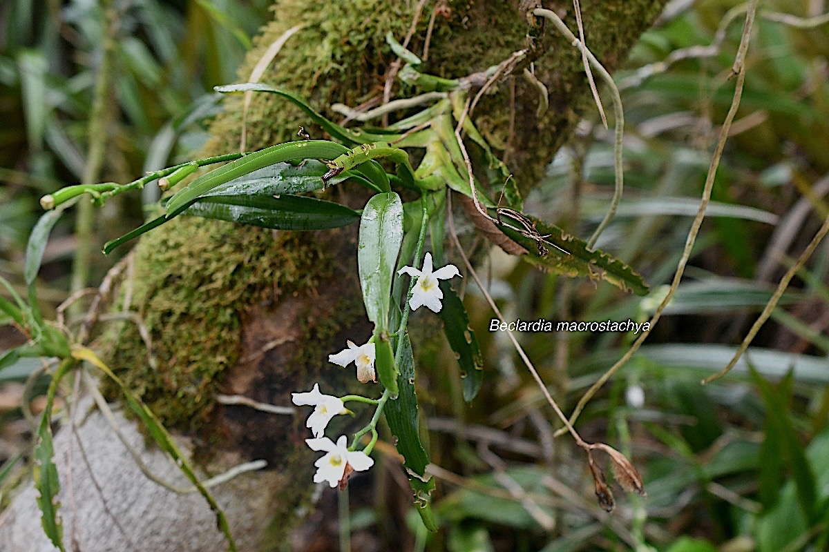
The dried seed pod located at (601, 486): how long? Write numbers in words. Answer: one inch
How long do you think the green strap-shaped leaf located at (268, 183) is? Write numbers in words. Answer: four inches
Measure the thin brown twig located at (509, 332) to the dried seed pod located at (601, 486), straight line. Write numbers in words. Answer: three inches
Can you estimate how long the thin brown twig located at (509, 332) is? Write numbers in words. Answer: four inches
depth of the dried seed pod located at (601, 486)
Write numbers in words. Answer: twelve inches
